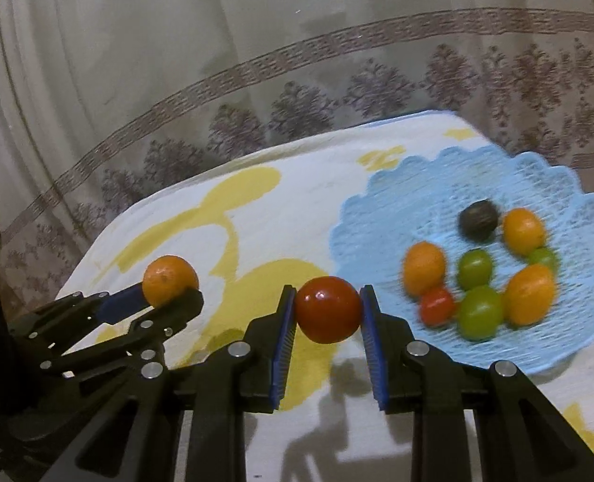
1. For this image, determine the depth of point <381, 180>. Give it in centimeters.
Estimated at 24.5 cm.
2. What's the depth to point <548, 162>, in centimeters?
Its depth is about 42.0 cm.
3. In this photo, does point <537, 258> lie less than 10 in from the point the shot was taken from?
Yes.
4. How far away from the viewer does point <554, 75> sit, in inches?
Maybe 12.0 in.
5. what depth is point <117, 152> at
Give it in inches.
The depth is 24.0 in.
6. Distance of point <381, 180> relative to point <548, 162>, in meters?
approx 0.495 m
